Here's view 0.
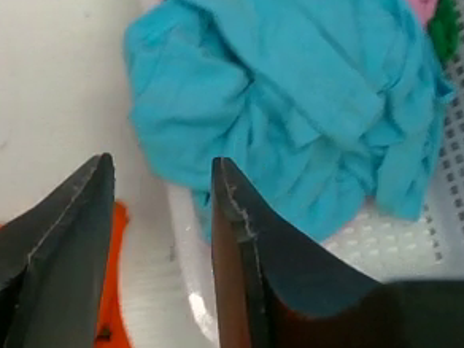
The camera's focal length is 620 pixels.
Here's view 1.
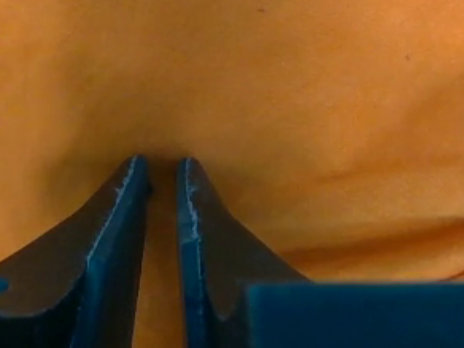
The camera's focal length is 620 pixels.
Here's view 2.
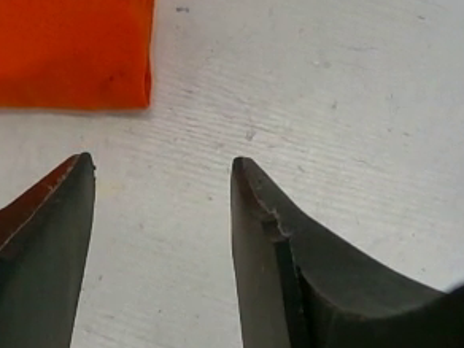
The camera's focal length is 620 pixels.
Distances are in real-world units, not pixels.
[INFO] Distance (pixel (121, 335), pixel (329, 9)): 20.5 cm.
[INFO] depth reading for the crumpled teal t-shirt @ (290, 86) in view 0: 39.7 cm.
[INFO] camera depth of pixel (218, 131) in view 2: 33.1 cm.
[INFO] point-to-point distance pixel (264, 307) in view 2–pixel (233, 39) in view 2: 25.0 cm.
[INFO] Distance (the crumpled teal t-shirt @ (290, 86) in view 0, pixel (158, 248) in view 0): 15.8 cm.
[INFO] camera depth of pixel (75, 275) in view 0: 10.1 cm.
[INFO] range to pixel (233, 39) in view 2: 33.4 cm.
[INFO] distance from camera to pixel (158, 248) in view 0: 46.5 cm.
